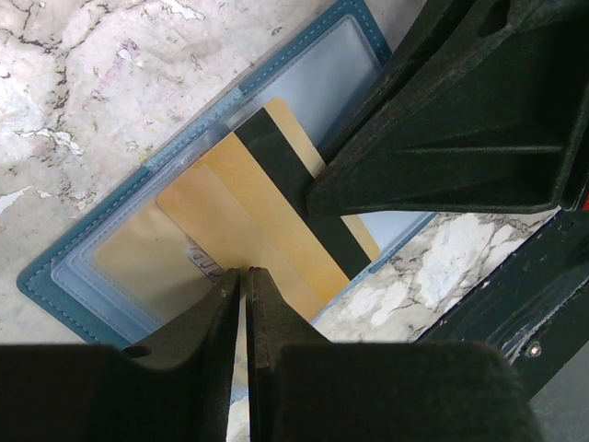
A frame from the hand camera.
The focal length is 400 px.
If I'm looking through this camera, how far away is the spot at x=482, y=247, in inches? 9 in
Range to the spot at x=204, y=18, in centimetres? 13 cm
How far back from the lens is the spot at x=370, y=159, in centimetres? 14 cm
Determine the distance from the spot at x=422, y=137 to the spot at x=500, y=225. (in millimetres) 130 mm
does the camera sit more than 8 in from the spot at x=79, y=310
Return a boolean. false
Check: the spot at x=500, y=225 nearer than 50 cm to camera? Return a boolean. true
